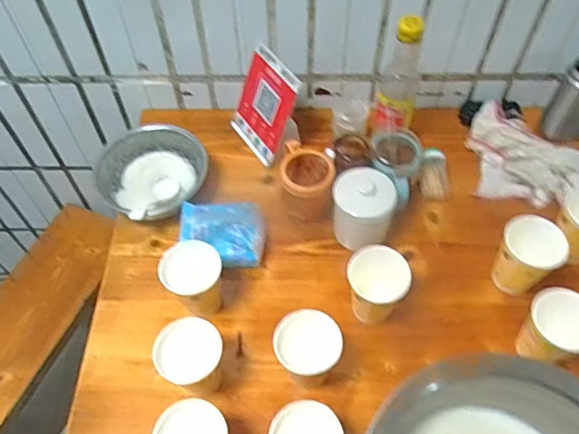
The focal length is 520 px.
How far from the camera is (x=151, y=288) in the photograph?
760mm

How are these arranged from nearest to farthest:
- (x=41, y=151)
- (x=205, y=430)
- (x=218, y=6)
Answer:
(x=205, y=430)
(x=218, y=6)
(x=41, y=151)

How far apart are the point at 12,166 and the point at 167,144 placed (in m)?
0.480

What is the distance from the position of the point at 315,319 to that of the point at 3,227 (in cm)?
104.6

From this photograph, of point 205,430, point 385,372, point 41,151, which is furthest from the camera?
point 41,151

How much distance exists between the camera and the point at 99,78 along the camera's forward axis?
92.5 cm

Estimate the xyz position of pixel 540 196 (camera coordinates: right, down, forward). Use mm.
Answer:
(398, -32, 821)

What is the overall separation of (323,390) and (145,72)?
615 millimetres

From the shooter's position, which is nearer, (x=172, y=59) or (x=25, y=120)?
(x=172, y=59)

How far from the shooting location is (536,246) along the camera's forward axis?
2.224ft

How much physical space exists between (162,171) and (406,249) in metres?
0.432

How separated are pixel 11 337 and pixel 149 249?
46.5 centimetres

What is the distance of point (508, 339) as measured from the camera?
696 millimetres

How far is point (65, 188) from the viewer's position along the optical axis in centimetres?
122.1

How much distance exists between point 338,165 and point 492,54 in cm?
33.9

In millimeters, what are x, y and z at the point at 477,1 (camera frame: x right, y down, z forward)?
(286, -329, 788)

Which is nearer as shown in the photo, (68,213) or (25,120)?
(25,120)

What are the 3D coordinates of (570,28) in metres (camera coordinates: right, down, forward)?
(0.450, -0.301, 0.828)

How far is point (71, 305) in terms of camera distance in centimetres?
104.7

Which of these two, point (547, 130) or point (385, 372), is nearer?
point (385, 372)

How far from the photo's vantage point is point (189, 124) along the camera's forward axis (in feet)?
3.170

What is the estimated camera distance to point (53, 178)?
3.929 feet

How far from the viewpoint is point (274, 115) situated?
84.8 centimetres
